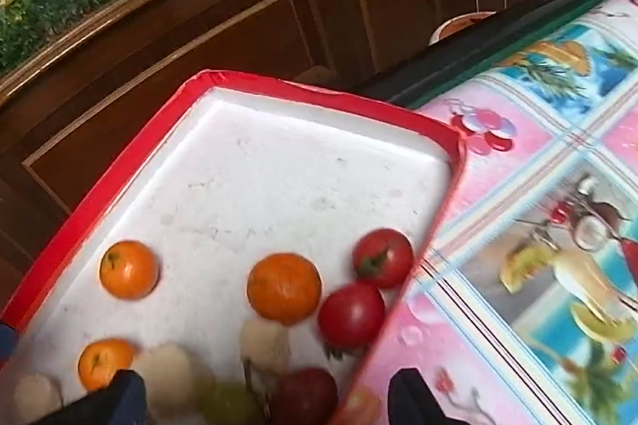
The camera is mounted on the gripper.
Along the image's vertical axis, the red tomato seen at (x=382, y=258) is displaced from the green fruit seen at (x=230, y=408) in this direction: up.
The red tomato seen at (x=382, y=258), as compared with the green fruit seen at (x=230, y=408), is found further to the right in the image.
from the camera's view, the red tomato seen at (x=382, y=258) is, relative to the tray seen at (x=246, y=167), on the right.
